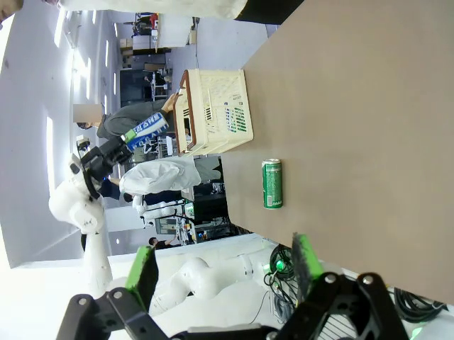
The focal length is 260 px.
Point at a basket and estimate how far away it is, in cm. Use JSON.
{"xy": [210, 105], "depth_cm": 78.9}
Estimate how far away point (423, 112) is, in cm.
27.5
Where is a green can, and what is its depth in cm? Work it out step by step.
Location: (272, 166)
Opposite edges: (271, 159), (273, 208)
Apparent span = √((273 − 271)² + (208 − 159)²) = 49 px
Actual span ≈ 13.1 cm
Distance from the camera = focal length × actual span ÷ apparent span = 260 × 13.1 ÷ 49 = 69.5 cm
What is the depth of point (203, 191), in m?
3.51
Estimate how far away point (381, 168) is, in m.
0.37
